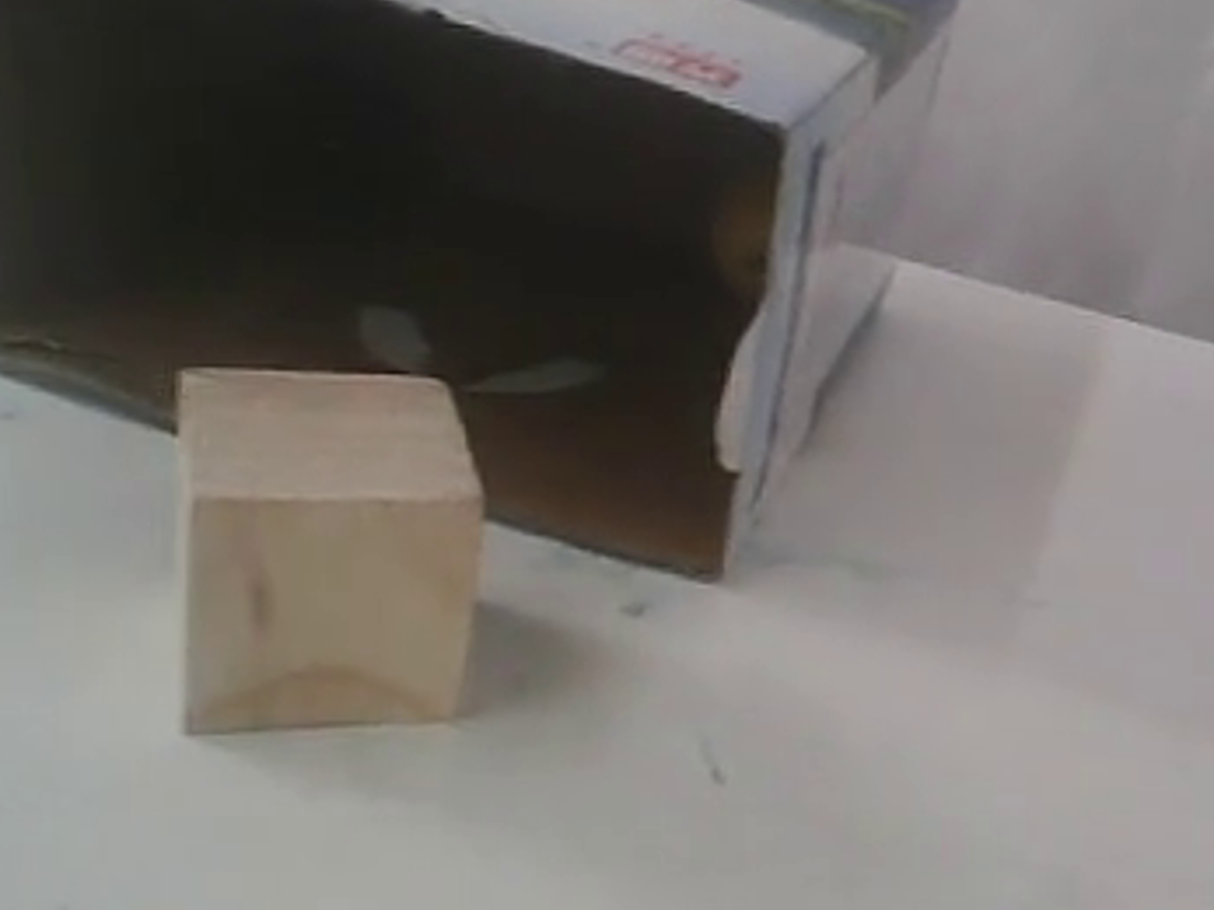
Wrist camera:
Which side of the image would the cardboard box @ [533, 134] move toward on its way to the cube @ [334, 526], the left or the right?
Left.
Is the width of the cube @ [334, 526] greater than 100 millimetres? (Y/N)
N.
